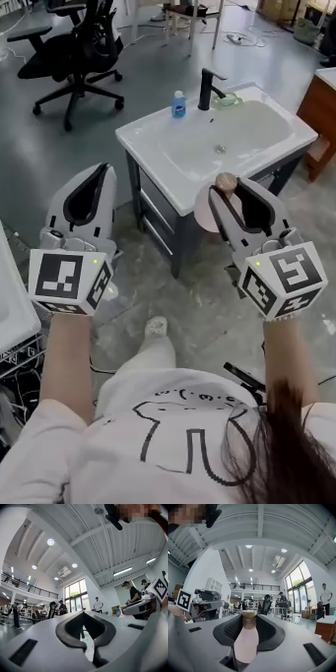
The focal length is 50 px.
Query: In terms of distance from the camera, by what margin does the spot at (250, 581) exceed the spot at (281, 549)? No need to be exact.
Result: ~4.2 metres
Query: What is the distance between the spot at (255, 550) and the spot at (281, 549), measured point to point? No need to be exact.
Result: ~2.6 metres
Query: Is it the case that the spot at (256, 566) lies farther from the camera than the spot at (211, 572)? Reply YES or NO.
Result: YES
Query: Work out whether the spot at (232, 584) or the spot at (255, 550) is the more distant one.
Result: the spot at (232, 584)
Query: Please estimate how far the spot at (232, 584) lies from the spot at (211, 572). No need to be exact.
Result: ~5.5 metres
Query: How far from the spot at (250, 581) is the spot at (275, 558)? No need to be exact.
Result: ~4.9 metres
